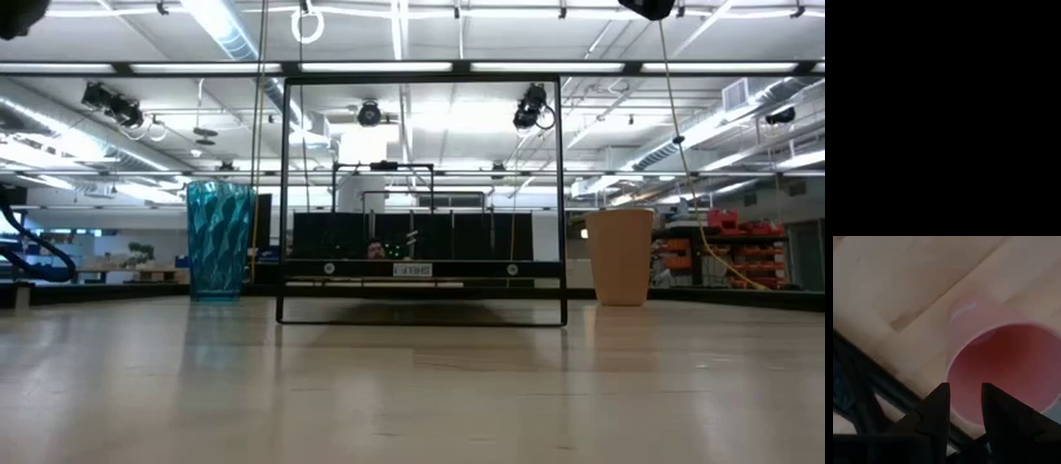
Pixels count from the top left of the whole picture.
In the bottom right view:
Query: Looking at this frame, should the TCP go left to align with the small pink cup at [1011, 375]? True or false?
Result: false
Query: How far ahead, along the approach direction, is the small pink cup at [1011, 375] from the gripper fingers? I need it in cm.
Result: 6.6
